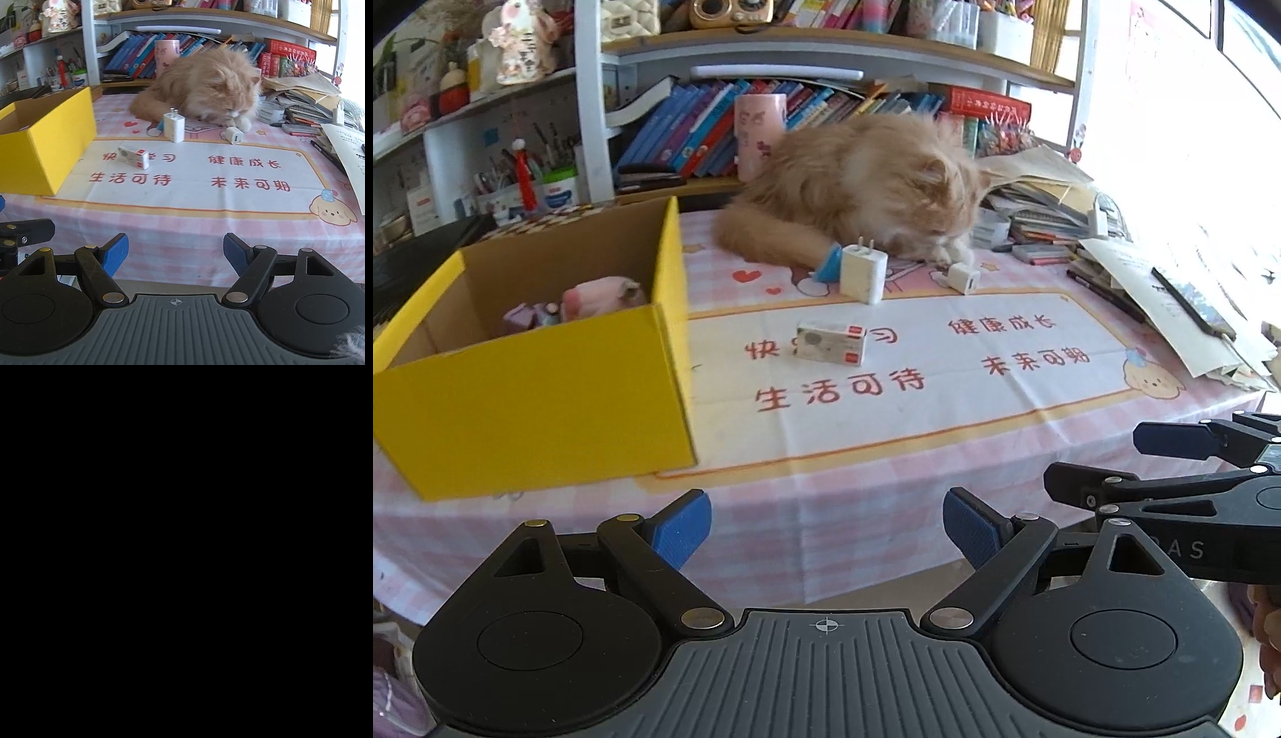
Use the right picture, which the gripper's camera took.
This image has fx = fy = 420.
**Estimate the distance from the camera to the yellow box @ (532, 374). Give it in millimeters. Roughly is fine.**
177 mm

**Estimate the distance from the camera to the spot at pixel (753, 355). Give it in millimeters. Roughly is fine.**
348 mm

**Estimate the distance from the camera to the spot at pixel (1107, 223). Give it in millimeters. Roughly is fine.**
587 mm

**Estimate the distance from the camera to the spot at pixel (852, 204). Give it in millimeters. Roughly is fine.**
487 mm

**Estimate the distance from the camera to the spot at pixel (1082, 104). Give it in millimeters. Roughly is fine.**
613 mm

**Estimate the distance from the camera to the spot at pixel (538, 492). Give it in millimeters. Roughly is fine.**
228 mm

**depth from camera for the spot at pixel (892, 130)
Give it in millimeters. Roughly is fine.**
458 mm

